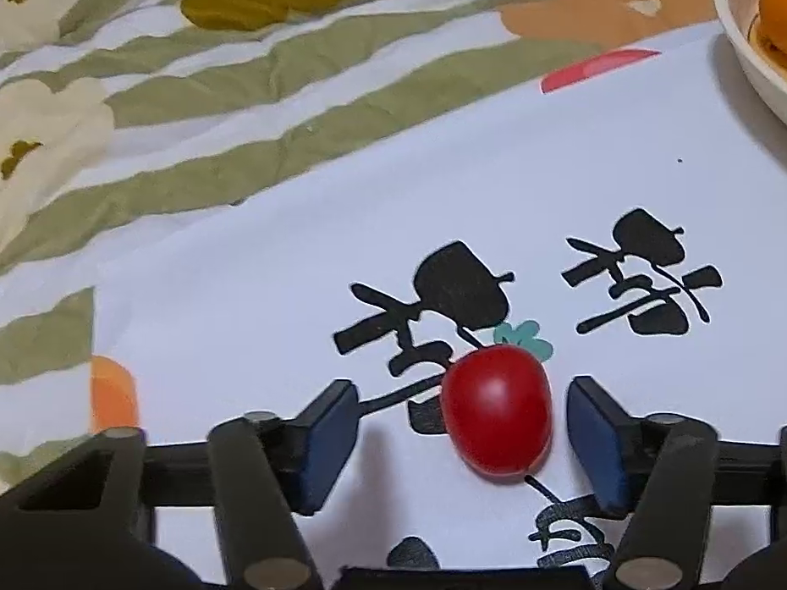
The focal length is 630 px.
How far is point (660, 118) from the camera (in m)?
0.25
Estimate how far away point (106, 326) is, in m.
0.22
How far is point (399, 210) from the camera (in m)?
0.24
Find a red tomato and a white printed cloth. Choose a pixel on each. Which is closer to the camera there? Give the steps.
Red tomato: pixel (496, 410), depth ≈ 15.9 cm
White printed cloth: pixel (642, 188), depth ≈ 22.9 cm
Comparison: 15.9 < 22.9
Closer: red tomato
